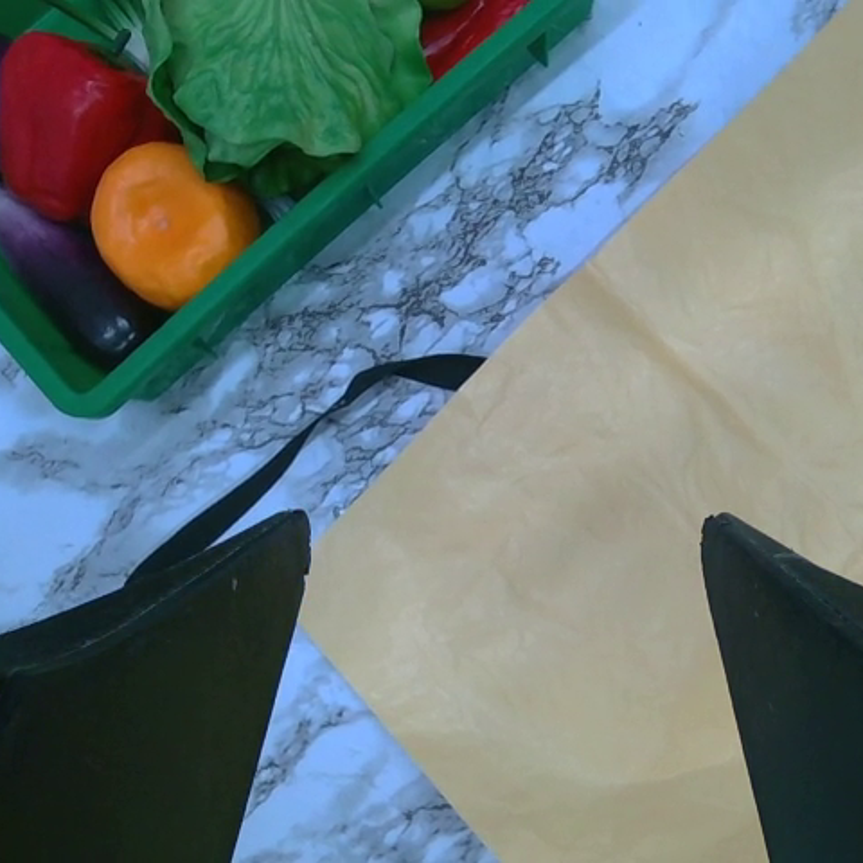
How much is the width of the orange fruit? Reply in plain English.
Somewhere near 7.5 cm.
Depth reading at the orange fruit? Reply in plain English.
I'd say 34.5 cm.
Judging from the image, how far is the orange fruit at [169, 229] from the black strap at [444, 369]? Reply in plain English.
It's about 15.4 cm.
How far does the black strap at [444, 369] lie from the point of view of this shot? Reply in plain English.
39.6 cm, roughly.
